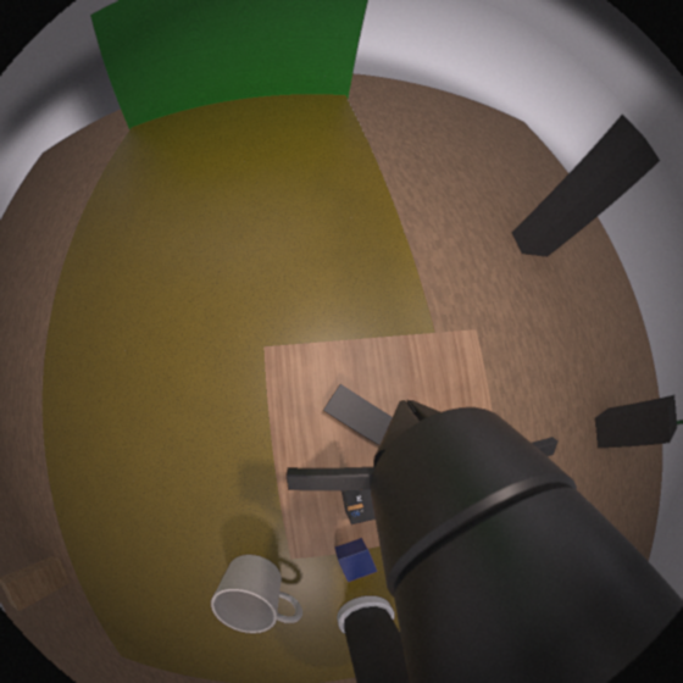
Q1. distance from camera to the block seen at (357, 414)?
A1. ~0.352 meters

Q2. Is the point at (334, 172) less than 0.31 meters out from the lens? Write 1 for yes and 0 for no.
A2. 0

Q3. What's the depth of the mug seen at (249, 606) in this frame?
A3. ~0.232 meters

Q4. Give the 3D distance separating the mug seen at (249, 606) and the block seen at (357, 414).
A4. ~0.340 meters

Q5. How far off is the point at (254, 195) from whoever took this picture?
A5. ~0.462 meters

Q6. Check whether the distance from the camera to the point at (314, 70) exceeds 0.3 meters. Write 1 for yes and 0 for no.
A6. 1

